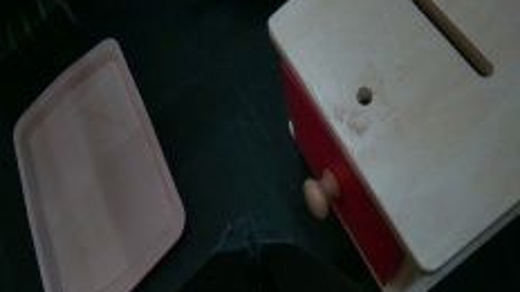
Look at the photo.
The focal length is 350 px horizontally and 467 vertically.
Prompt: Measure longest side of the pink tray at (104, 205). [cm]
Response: 21.2

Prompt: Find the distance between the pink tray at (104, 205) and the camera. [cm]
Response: 33.9

